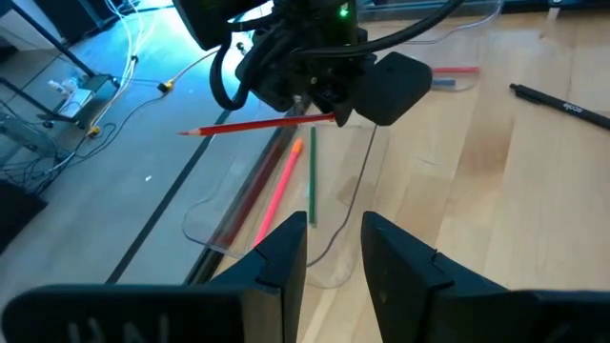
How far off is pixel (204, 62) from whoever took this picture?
106 in
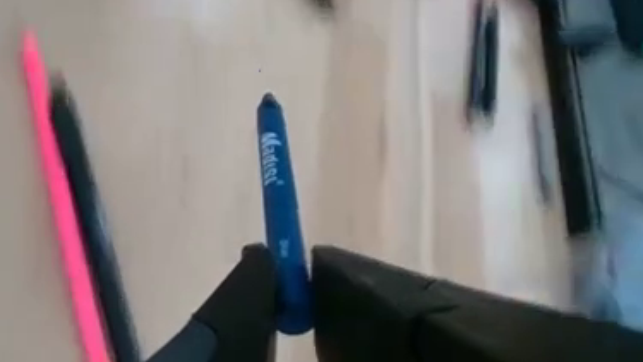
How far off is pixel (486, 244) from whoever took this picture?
16 in
